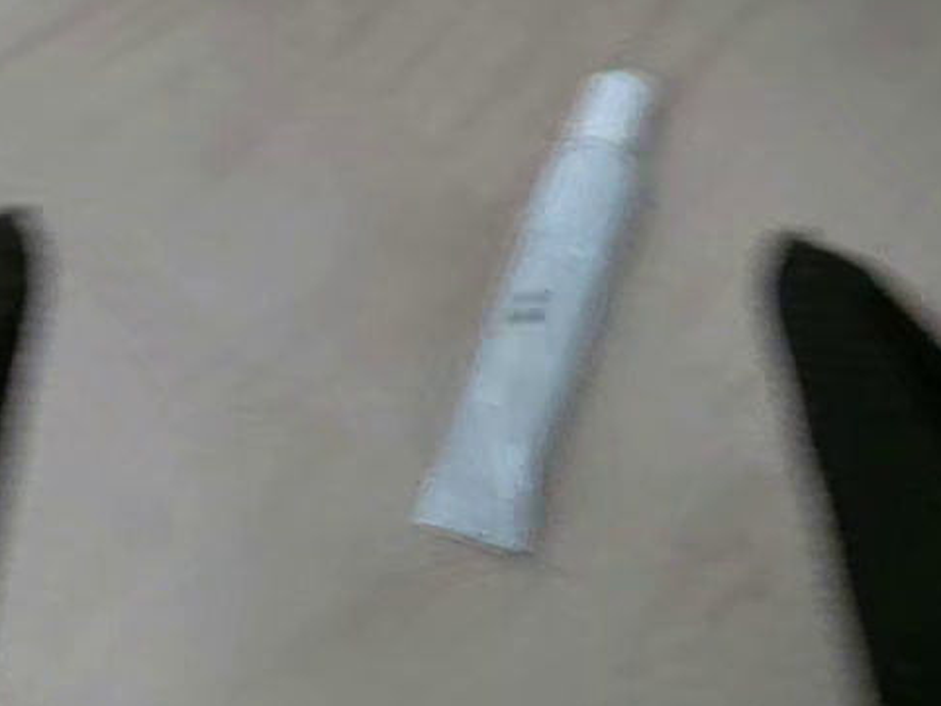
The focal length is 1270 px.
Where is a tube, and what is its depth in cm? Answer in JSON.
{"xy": [542, 310], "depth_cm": 18.4}
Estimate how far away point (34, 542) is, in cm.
19.5
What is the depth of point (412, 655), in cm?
18.3
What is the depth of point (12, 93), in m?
0.21
